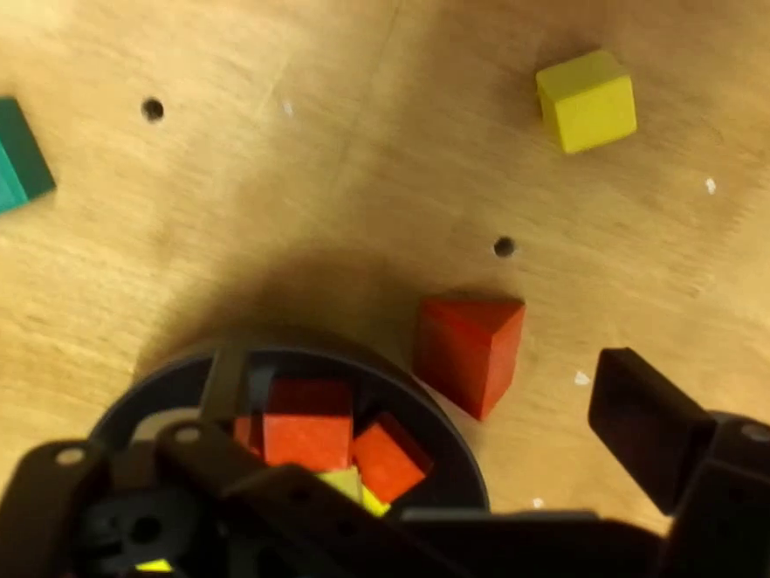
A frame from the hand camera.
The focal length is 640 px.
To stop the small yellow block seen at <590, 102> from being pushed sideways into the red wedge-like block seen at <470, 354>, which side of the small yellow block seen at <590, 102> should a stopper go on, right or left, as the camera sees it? left
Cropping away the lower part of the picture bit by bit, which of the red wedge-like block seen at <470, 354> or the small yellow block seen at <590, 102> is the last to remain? the small yellow block
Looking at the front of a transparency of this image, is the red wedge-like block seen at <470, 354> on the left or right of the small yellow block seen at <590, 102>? left
